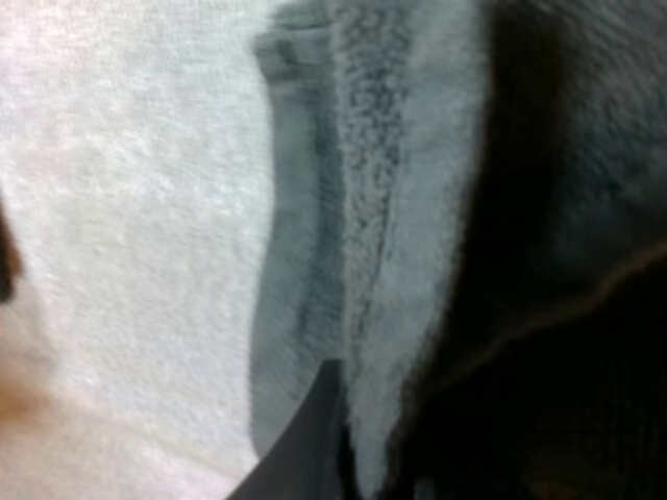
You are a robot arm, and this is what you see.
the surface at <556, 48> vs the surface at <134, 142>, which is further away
the surface at <134, 142>
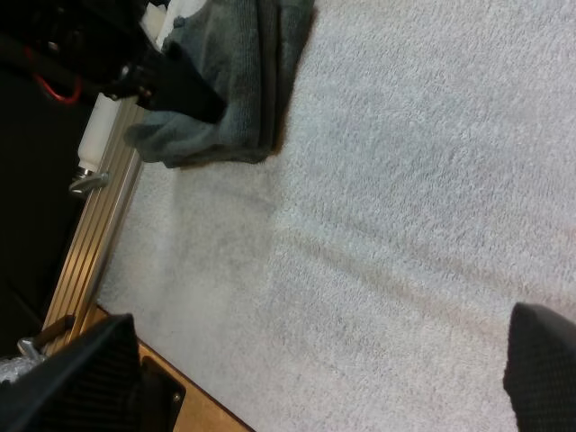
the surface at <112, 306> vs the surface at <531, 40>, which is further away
the surface at <112, 306>
